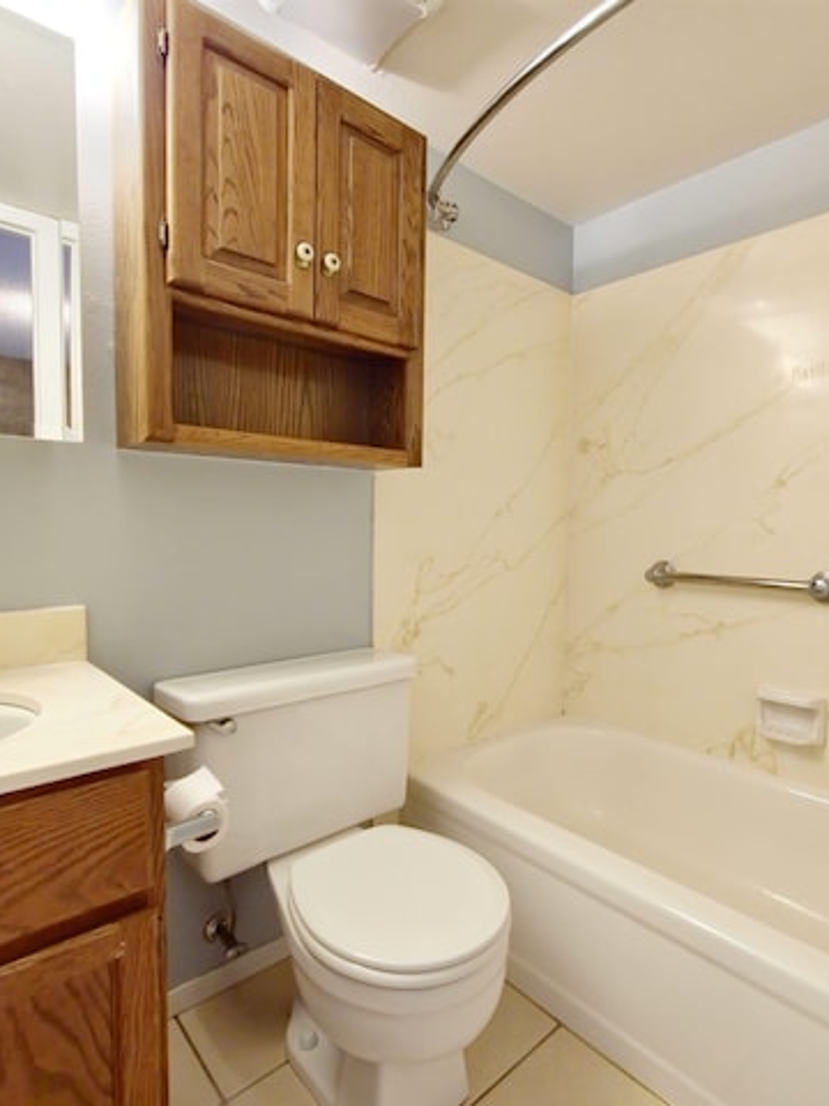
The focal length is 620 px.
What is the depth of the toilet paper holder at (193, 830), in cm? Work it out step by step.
Endpoints: (164, 840), (222, 818)
Physical size ≈ 9.0 cm
Size in pixels = sqrt((222 - 164)^2 + (840 - 818)^2) = 62 px
Depth = focal length * physical size / size in pixels = 620 * 9.0 / 62 = 90.0 cm
